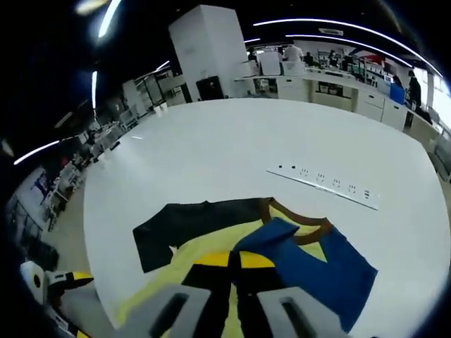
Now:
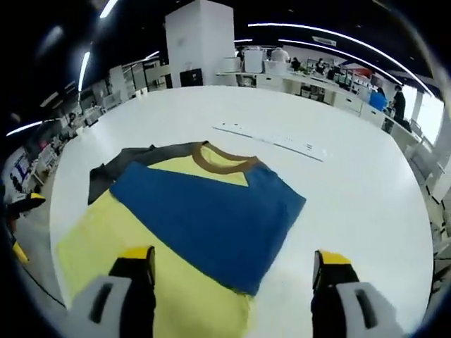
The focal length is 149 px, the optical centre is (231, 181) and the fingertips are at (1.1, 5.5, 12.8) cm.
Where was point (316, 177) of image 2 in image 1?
[374, 234]
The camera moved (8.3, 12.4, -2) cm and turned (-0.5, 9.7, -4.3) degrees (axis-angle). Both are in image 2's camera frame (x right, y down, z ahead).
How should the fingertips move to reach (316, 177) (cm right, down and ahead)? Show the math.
Match in image 1: (374, 234)
Lens distortion: too large to triangulate
Depth ≈ 23.9 cm
Right of the camera ≈ 15.2 cm
Down from the camera ≈ -0.8 cm
Offset = (right, down, depth) - fingertips = (15.2, -0.8, 23.9) - (1.1, 5.5, 12.8) = (14.1, -6.3, 11.1) cm
Between the fingers? no
